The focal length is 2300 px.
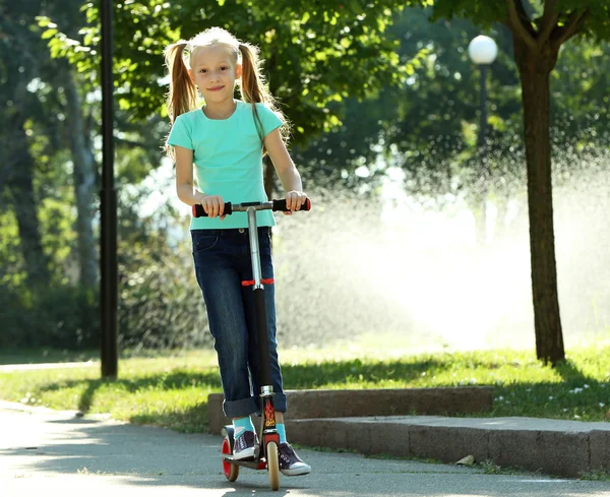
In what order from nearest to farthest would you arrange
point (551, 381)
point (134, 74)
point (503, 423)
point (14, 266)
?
1. point (503, 423)
2. point (551, 381)
3. point (134, 74)
4. point (14, 266)

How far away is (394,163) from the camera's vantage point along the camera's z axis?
73.9 meters

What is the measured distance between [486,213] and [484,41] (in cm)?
678

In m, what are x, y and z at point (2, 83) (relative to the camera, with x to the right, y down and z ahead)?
(-8.51, -4.63, 64.59)

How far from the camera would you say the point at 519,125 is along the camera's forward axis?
7021cm

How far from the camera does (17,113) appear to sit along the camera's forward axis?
64.5 metres

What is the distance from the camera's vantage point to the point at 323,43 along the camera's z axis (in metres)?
27.8

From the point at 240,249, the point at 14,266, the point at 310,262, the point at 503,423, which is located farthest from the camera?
the point at 14,266

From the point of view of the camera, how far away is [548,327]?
20973 millimetres

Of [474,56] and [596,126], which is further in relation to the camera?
[596,126]

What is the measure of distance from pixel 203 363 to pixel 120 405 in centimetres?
1091

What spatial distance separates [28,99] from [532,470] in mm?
54082

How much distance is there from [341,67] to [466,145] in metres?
43.7

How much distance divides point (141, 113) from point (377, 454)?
49.7 feet

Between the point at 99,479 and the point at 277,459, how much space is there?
1310 mm

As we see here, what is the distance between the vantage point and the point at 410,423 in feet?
41.3

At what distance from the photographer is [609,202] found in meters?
30.8

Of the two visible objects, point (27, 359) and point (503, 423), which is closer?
point (503, 423)

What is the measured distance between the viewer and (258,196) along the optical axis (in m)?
9.87

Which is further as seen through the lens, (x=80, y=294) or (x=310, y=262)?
(x=80, y=294)

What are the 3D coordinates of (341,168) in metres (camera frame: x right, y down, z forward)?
(1.14, -2.53, 72.38)

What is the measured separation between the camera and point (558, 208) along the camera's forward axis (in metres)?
31.9

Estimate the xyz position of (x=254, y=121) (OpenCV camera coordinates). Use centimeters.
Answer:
(-22, -55, 999)
